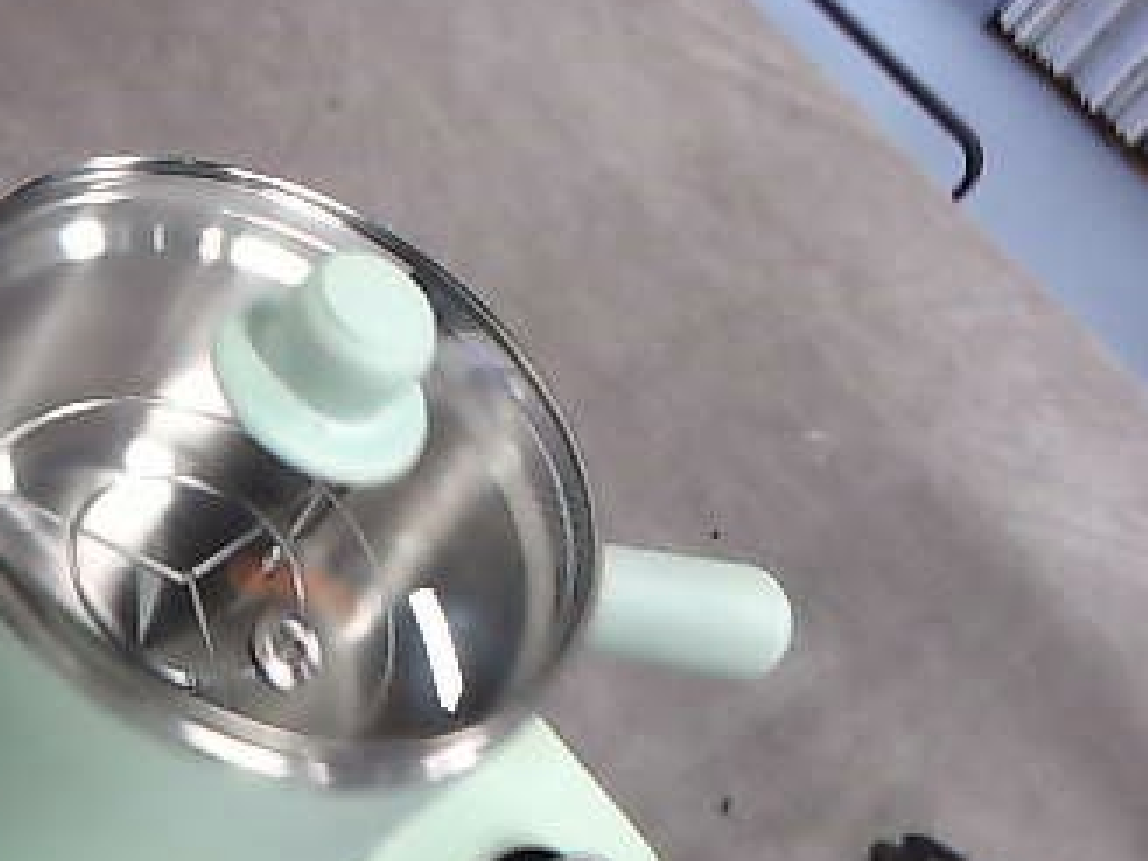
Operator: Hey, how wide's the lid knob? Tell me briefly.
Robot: 4.3 cm
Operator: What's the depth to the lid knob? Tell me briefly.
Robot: It's 31.4 cm away.
